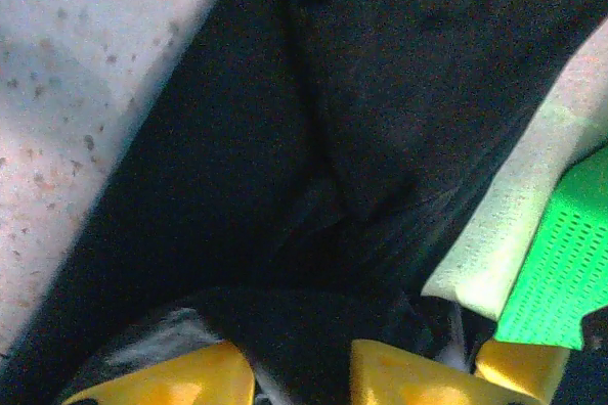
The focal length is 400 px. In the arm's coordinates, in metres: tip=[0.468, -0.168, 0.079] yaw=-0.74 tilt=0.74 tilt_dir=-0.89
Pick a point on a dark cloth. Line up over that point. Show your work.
Dark cloth: at (329, 132)
Spot straight below the gripper: (301, 359)
Error right in the picture ~ 0.067 m
Error up in the picture ~ 0.020 m
Picture right, in the arm's axes = (cos(yaw), sin(yaw)) = (cos(-0.74), sin(-0.74)) = (0.738, -0.674)
Picture up, in the arm's axes = (-sin(yaw), cos(yaw)) = (0.674, 0.738)
Move = error right * picture right + error up * picture up = 0.067 * (0.738, -0.674) + 0.020 * (0.674, 0.738) = (0.063, -0.030) m
New position = tip + move = (0.468, -0.168) + (0.063, -0.030) = (0.531, -0.198) m
Length of the move = sqrt(0.063**2 + (-0.030)**2) = 0.070 m
Lined up before moving (within 0.02 m)? 0.070 >= 0.02, so no
